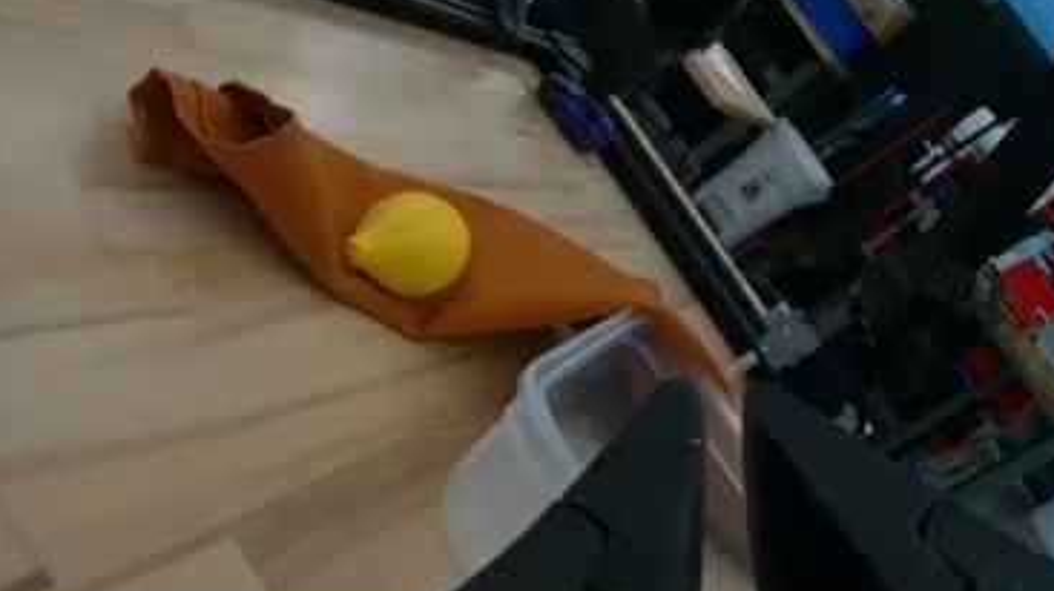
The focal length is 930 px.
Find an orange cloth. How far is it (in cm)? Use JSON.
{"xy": [219, 136], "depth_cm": 31.9}
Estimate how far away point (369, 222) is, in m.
0.374
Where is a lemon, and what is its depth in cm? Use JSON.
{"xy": [412, 242], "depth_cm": 37.6}
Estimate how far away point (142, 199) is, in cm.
31.2
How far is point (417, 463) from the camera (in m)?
0.348
